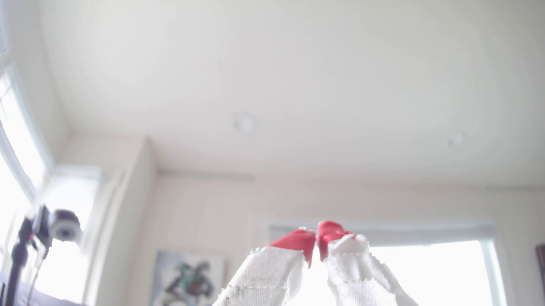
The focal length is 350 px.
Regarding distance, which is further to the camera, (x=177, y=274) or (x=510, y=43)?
(x=177, y=274)

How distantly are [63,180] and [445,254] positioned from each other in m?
3.025

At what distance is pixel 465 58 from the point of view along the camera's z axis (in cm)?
164.4

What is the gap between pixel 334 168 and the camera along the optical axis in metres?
2.485

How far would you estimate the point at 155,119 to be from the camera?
2.267 meters

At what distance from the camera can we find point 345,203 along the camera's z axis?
8.284ft

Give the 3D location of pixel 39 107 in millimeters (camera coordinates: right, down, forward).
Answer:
(-1885, -403, 1983)

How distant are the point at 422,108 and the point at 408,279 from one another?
1202mm

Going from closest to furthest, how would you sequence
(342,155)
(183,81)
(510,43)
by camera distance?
(510,43) → (183,81) → (342,155)

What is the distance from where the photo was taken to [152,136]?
2.408 metres

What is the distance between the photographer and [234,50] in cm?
178.7

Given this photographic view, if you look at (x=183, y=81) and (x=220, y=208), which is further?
(x=220, y=208)

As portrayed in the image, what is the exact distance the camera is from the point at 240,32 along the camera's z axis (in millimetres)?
1701

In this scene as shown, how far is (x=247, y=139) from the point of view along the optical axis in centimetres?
234.5

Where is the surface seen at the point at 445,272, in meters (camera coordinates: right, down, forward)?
(1.190, 0.845, 2.246)

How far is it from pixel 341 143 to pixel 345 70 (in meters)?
0.586

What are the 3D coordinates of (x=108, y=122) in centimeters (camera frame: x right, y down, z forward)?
(-135.3, -28.9, 234.7)

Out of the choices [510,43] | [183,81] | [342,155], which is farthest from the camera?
[342,155]

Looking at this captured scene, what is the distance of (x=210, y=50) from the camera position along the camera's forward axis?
1.802 metres

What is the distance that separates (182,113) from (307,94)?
2.707 ft

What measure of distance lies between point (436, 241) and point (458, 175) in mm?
537

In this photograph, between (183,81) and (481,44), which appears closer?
(481,44)

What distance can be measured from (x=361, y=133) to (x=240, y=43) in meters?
0.954
